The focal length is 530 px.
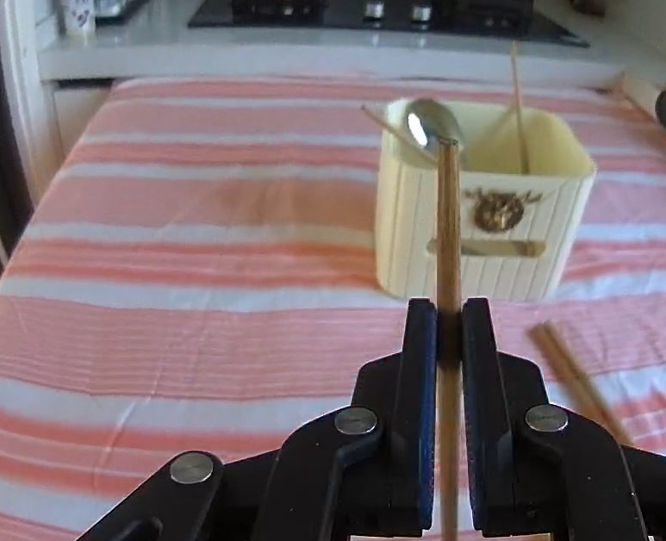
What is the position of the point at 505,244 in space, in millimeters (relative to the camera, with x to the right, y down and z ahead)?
(132, -19, 394)

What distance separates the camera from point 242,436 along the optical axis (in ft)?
1.10

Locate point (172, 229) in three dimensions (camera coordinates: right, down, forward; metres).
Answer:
(-0.153, -0.034, 0.489)

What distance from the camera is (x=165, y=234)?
482mm

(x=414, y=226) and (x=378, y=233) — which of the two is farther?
(x=378, y=233)

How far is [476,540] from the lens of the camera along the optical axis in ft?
0.92

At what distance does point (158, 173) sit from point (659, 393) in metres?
0.53

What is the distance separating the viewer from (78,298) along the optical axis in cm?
41.6

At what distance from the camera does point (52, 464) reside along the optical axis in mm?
303

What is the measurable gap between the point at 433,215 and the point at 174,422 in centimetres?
23.5

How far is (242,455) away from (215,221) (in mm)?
244

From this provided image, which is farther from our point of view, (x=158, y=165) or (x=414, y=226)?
(x=158, y=165)

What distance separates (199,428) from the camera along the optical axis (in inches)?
13.27

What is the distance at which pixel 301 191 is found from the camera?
1.792 feet

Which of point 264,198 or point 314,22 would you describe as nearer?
point 264,198

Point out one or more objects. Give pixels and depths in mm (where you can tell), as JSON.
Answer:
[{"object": "striped tablecloth", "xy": [171, 300], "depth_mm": 422}, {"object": "metal spoon", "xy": [432, 129]}, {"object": "wooden chopstick", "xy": [447, 231]}]

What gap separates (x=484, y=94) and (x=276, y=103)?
0.33 metres

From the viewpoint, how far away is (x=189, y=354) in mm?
384
